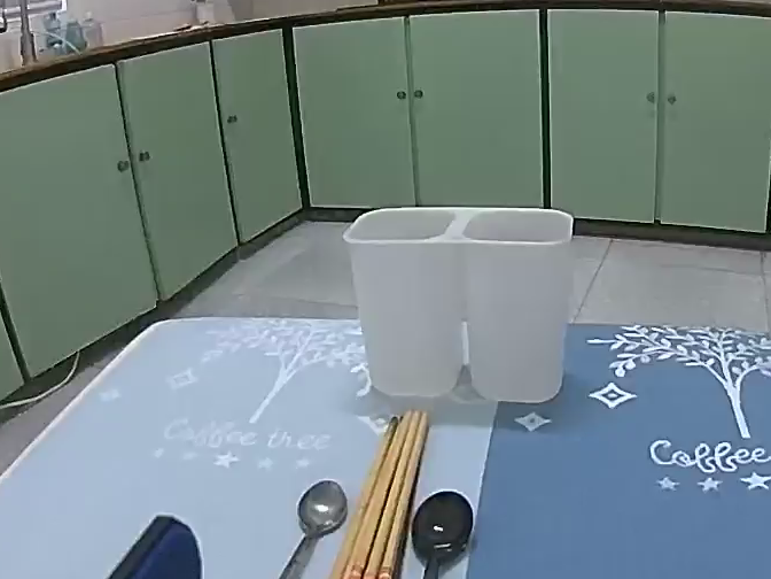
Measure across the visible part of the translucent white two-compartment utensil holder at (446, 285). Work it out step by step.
True size ≈ 14.6 cm
Edge pixels: (357, 302), (569, 305)
Size in the image = √((569 - 357)² + (305 - 302)²) = 212 px
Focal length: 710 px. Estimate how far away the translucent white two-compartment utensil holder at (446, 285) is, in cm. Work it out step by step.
Distance from the camera = focal length · true size / size in the image = 710 · 14.6 / 212 = 48.9 cm
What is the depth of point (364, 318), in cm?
49.3
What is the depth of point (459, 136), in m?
2.312
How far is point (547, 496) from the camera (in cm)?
40.8
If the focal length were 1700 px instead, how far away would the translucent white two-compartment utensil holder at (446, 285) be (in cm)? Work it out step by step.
Distance from the camera = focal length · true size / size in the image = 1700 · 14.6 / 212 = 117.1 cm
